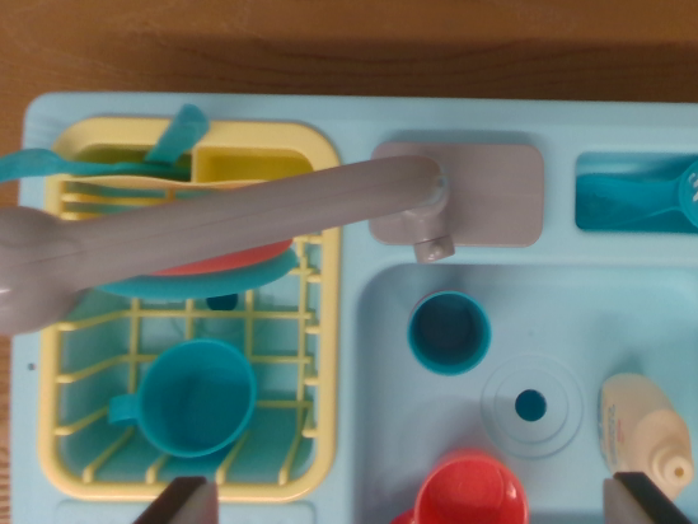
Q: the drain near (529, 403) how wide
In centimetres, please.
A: about 5.8 cm
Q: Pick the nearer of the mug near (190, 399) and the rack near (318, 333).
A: the rack
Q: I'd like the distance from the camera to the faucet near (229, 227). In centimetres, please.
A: about 21.4 cm
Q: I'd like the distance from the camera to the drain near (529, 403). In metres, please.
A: about 0.446 m
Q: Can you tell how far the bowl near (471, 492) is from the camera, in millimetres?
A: about 441 mm
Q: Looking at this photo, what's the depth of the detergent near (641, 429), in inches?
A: about 14.5 in
